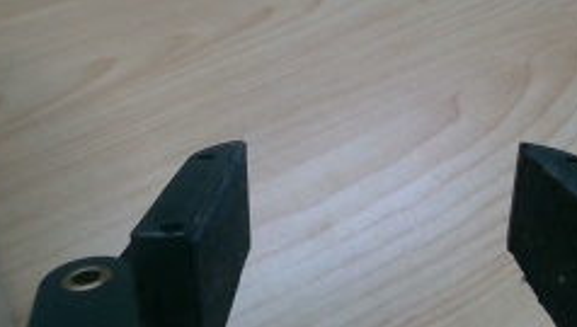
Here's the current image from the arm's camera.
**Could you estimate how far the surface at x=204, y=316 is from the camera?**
Looks like 7.6 cm.

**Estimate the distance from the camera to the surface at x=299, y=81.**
Somewhere near 25.0 cm.

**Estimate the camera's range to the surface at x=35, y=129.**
Around 22.5 cm.

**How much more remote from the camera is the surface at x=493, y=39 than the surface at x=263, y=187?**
6.3 cm more distance.

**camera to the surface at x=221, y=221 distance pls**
The surface at x=221, y=221 sits about 8.5 cm away.

